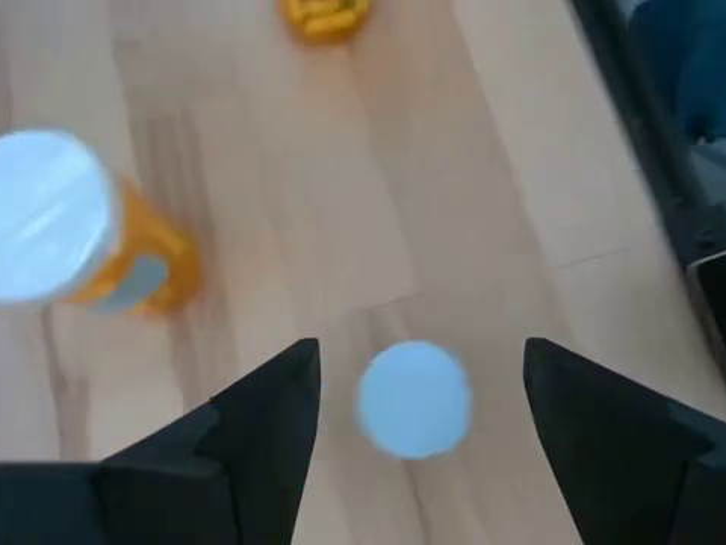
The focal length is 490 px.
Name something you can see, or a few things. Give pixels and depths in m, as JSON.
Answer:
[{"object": "slim bottle", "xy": [412, 397], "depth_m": 0.111}]

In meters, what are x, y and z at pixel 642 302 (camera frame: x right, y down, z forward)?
(0.099, 0.010, 0.169)

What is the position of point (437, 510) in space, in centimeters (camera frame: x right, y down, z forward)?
(2.5, 8.0, 16.3)

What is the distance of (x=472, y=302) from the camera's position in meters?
0.175

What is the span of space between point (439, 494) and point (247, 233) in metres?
0.117

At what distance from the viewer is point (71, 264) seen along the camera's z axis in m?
0.122

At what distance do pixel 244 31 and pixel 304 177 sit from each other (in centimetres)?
7.2

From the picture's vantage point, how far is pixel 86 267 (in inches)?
4.84

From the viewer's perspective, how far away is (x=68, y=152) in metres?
0.128

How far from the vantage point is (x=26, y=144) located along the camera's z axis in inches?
5.11

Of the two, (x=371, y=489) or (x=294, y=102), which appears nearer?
(x=371, y=489)

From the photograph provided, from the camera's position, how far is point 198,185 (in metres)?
0.195

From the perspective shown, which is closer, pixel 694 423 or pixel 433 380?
pixel 694 423

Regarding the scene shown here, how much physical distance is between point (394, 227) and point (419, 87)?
0.193ft

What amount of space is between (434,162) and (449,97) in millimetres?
28

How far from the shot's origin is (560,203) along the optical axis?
179 mm

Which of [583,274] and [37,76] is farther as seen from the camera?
[37,76]

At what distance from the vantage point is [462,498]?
0.533ft
